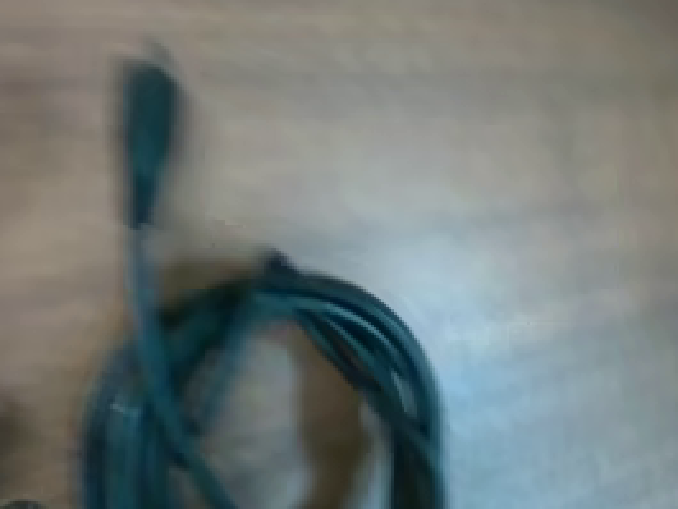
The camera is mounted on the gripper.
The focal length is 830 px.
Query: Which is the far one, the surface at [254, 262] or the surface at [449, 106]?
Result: surface at [449, 106]
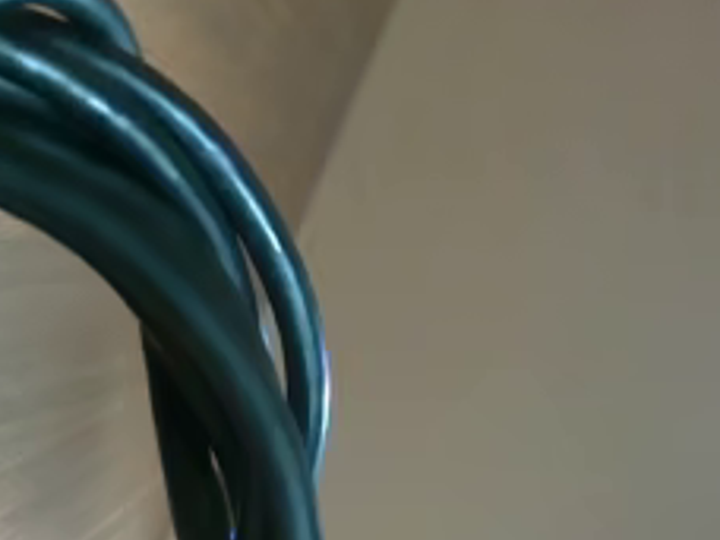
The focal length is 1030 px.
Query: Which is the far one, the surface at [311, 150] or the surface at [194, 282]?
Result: surface at [311, 150]
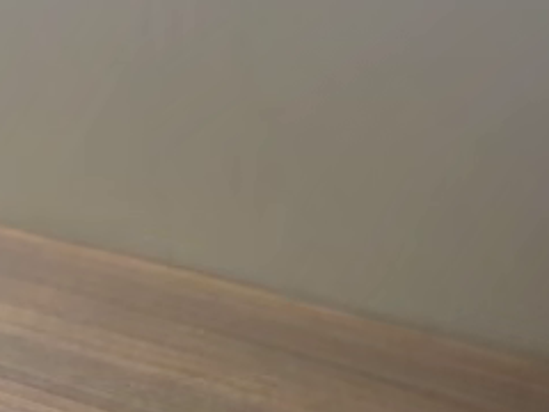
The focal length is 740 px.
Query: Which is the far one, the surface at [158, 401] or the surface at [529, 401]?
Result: surface at [529, 401]
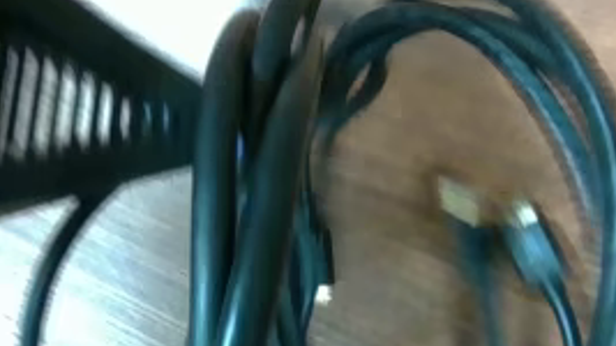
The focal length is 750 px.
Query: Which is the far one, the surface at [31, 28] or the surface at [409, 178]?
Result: surface at [409, 178]
